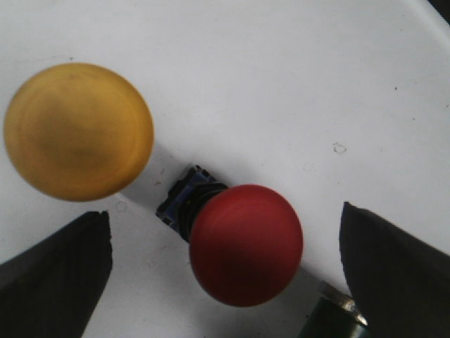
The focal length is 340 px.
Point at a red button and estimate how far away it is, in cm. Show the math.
Position in the image: (246, 241)
Edges: (246, 185), (246, 305)
Size in the image = 305 - 185 = 120 px
True size ~ 3.7 cm
Distance = focal length * true size / size in the image = 340 * 3.7 / 120 = 10.5 cm
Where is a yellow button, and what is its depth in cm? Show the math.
Position in the image: (79, 133)
Edges: (60, 198), (97, 66)
Size in the image = sqrt((97 - 60)**2 + (198 - 66)**2) = 137 px
True size ~ 3.7 cm
Distance = focal length * true size / size in the image = 340 * 3.7 / 137 = 9.2 cm
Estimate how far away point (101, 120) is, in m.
0.095
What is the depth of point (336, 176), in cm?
20.7
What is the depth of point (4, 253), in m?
0.154
